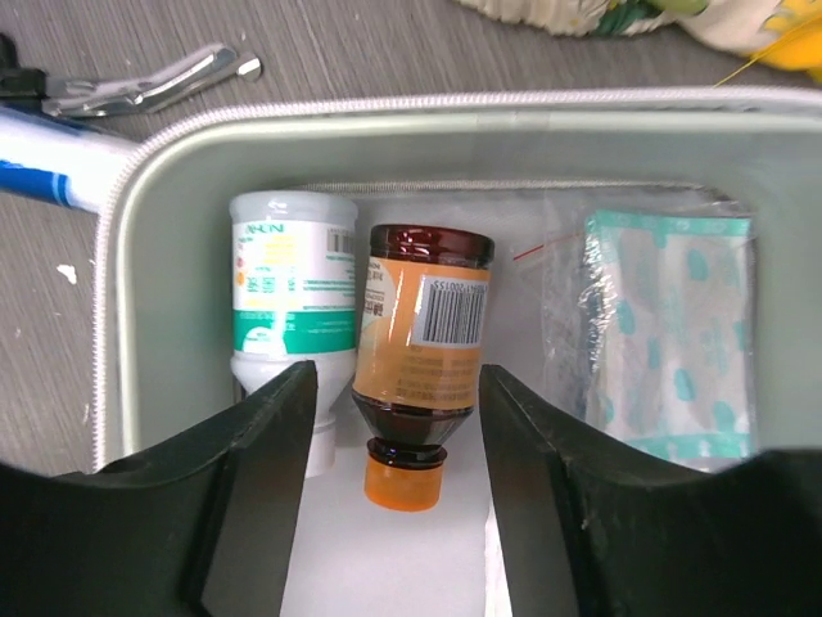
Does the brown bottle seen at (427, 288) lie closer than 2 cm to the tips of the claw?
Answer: no
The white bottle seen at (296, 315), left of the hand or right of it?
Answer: Left, I think.
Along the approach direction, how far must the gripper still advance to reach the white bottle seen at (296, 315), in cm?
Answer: I'd say 2.4 cm.
